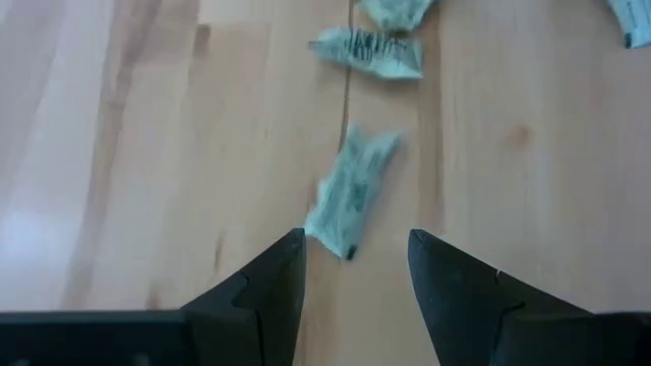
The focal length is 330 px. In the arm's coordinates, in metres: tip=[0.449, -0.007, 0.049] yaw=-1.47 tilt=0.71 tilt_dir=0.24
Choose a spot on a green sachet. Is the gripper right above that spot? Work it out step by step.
Green sachet: pixel (349, 188)
Where the gripper would land: (361, 257)
Offset right in the image ≈ -0.003 m
Offset up in the image ≈ 0.026 m
Image right, in the arm's axes = (cos(yaw), sin(yaw)) = (cos(-1.47), sin(-1.47)) = (0.101, -0.995)
Image up, in the arm's axes = (-sin(yaw), cos(yaw)) = (0.995, 0.101)
Move = offset right × image right + offset up × image up = -0.003 × (0.101, -0.995) + 0.026 × (0.995, 0.101) = (0.026, 0.006) m
New position = tip + move = (0.449, -0.007) + (0.026, 0.006) = (0.475, -0.001) m
Distance to move = √(0.026² + 0.006²) = 0.027 m
Lined up (within 0.02 m)? 0.027 ≥ 0.02, so no
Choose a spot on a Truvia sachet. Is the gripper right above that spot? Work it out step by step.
Truvia sachet: pixel (382, 55)
Where the gripper would land: (361, 257)
Offset right in the image ≈ 0.014 m
Offset up in the image ≈ 0.088 m
Image right, in the arm's axes = (cos(yaw), sin(yaw)) = (cos(-1.47), sin(-1.47)) = (0.101, -0.995)
Image up, in the arm's axes = (-sin(yaw), cos(yaw)) = (0.995, 0.101)
Move = offset right × image right + offset up × image up = 0.014 × (0.101, -0.995) + 0.088 × (0.995, 0.101) = (0.089, -0.005) m
New position = tip + move = (0.449, -0.007) + (0.089, -0.005) = (0.538, -0.012) m
Distance to move = √(0.089² + (-0.005)²) = 0.089 m
Lined up (within 0.02 m)? 0.089 ≥ 0.02, so no
